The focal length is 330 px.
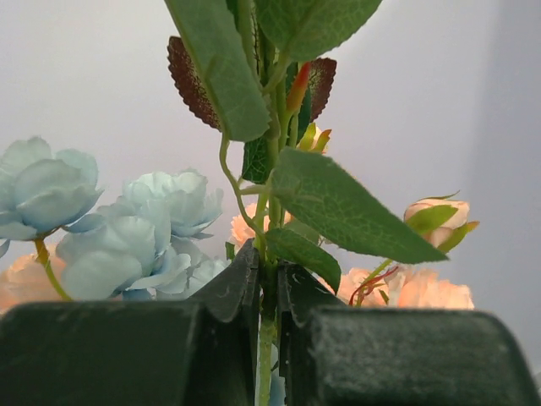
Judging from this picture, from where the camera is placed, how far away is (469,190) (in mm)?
526

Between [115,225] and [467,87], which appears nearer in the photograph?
[115,225]

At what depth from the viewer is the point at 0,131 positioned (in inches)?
11.94

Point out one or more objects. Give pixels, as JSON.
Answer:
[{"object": "green stem", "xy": [268, 338]}]

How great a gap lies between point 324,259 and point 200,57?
2.61 inches

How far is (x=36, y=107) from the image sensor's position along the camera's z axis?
1.026 feet

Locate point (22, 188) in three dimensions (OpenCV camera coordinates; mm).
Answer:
(-106, -8, 138)

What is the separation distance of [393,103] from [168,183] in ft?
1.305

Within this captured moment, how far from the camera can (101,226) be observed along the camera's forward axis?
6.31 inches

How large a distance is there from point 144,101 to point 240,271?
30.0cm

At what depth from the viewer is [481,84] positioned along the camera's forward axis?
0.534m

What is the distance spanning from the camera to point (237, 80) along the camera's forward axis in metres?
0.081

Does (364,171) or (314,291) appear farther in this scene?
(364,171)

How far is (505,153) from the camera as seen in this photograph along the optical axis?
0.556 metres

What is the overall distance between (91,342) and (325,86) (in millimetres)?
109

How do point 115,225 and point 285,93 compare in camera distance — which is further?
point 115,225

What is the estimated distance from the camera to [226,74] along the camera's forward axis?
0.261ft

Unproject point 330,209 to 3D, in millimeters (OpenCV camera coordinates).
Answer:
(15, 1, 82)
